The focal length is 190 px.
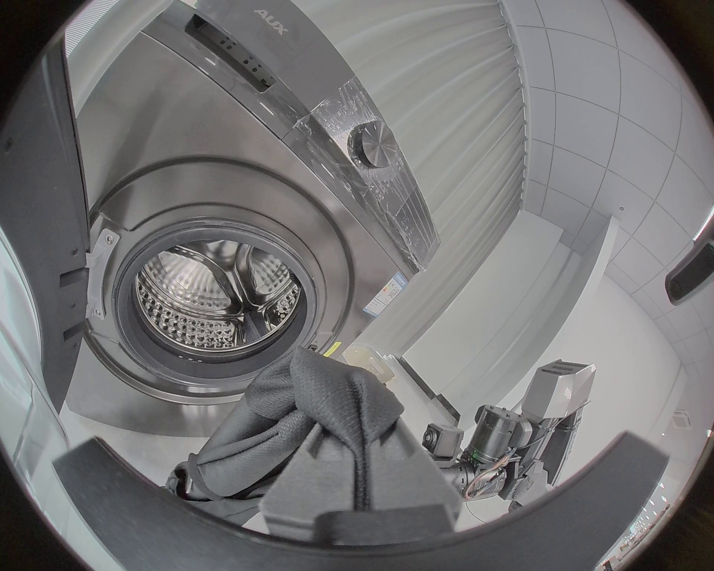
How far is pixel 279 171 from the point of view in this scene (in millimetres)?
178

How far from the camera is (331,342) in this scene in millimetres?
407

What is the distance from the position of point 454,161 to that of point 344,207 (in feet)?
3.775

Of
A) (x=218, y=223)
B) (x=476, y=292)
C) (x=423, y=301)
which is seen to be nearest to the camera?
(x=218, y=223)

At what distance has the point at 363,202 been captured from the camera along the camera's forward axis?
24.9 centimetres

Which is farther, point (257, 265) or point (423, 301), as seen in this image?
point (423, 301)

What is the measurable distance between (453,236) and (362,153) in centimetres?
148.6

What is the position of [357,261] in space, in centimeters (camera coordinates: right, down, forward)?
(0.1, -3.7, 31.1)

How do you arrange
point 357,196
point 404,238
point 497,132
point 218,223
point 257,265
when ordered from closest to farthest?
1. point 218,223
2. point 357,196
3. point 404,238
4. point 257,265
5. point 497,132

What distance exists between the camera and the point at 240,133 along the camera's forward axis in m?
0.136

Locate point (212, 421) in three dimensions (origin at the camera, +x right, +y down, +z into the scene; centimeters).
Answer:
(-35.3, 33.7, 34.4)

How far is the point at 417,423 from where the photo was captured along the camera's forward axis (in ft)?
4.422

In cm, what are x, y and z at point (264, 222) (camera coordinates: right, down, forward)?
(-10.9, -7.4, 21.1)

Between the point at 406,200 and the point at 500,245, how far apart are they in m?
2.667

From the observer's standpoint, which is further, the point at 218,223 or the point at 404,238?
the point at 404,238

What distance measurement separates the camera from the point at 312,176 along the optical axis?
19.6cm

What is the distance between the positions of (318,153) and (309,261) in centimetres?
14.5

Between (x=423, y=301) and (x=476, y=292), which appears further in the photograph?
(x=476, y=292)

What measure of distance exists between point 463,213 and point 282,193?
4.992ft

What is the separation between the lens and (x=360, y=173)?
0.216 meters

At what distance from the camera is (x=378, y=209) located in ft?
0.865

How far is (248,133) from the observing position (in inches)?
5.48

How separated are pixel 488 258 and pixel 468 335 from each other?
1.035 meters
